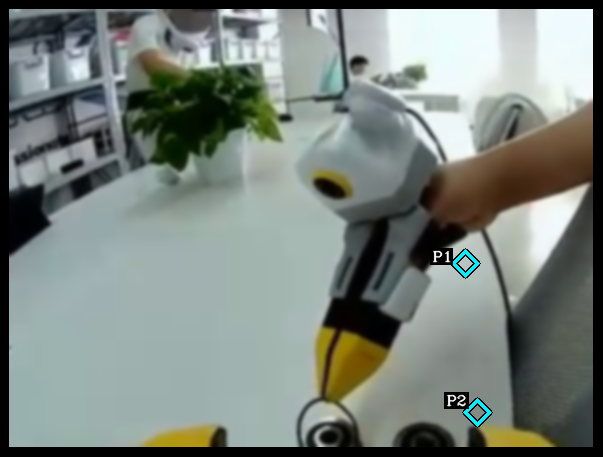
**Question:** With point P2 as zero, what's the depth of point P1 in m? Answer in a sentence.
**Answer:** The extra depth of point P1 over point P2 is 0.197 metres.

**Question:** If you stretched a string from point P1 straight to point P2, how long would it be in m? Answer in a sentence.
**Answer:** A straight line from point P1 to point P2 would be 0.231 metres long.

